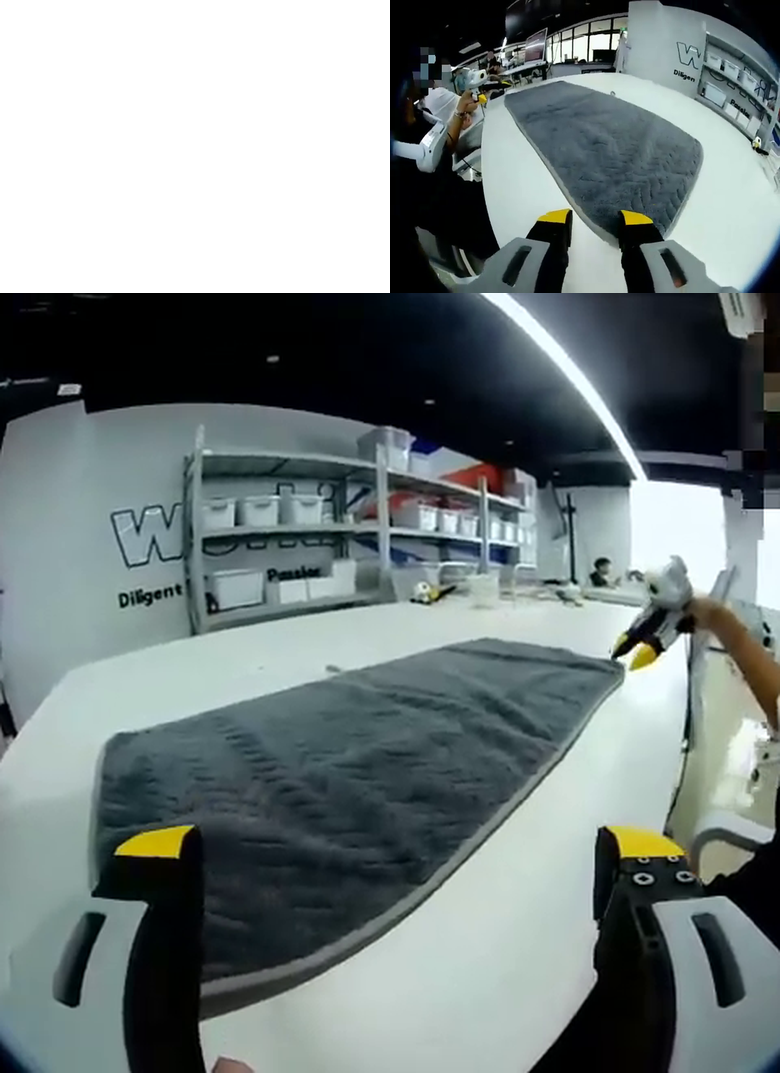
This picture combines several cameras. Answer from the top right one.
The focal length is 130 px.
Which one is deeper in the image, the table at <519, 183> or the spot at <642, 225>?
A: the table at <519, 183> B: the spot at <642, 225>
A
what depth is the towel at <603, 147> at
A: 357 mm B: 220 mm
B
distance from camera to the spot at <666, 127>?
A: 167 mm B: 292 mm
B
How far into the scene is the spot at <669, 186>, counting from the camera?
A: 158 mm B: 222 mm C: 113 mm
A
Does the spot at <649, 55> or the spot at <497, 167> sit farther from the camera?
A: the spot at <649, 55> B: the spot at <497, 167>
A
Need depth of the spot at <638, 59> from the camera.
A: 484 mm B: 2087 mm C: 1005 mm
B
